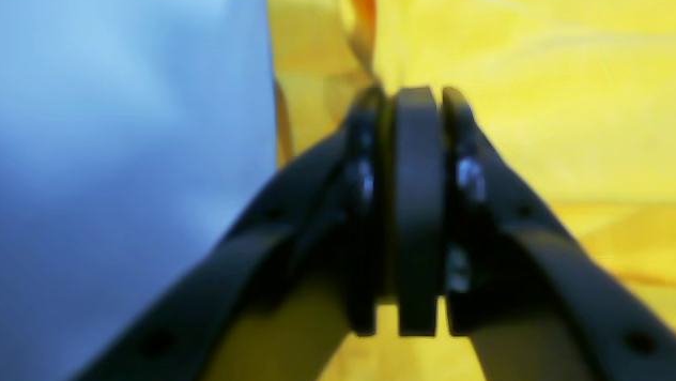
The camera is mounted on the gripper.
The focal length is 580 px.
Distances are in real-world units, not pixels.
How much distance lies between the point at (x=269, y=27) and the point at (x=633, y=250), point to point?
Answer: About 138 millimeters, straight-line.
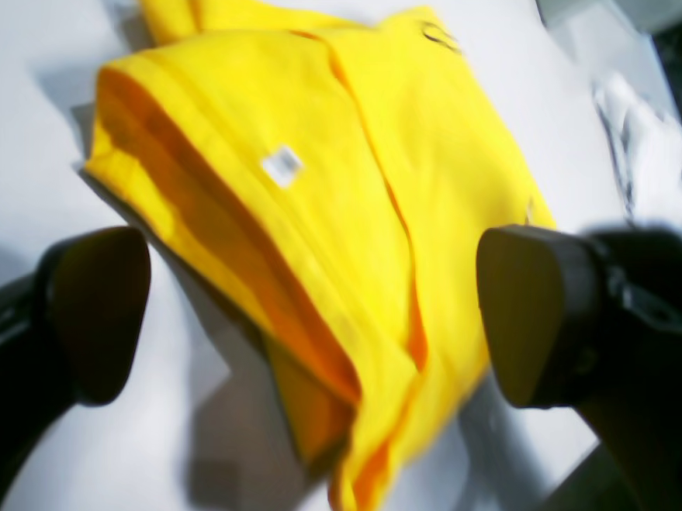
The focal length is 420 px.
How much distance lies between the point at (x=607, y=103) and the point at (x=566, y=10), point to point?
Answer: About 134 millimeters, straight-line.
